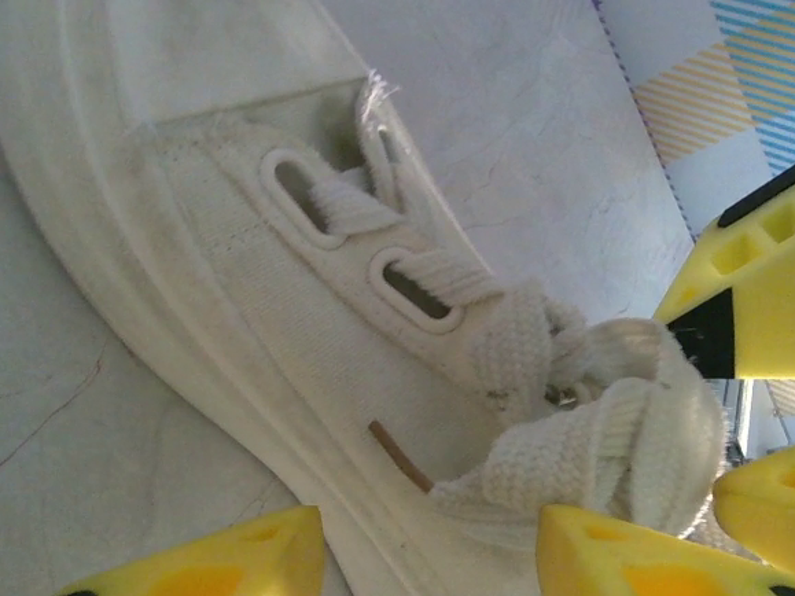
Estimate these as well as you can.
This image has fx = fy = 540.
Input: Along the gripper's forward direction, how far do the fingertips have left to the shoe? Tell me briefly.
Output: About 3.9 cm, forward only.
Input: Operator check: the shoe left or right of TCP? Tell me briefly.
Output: Should be left.
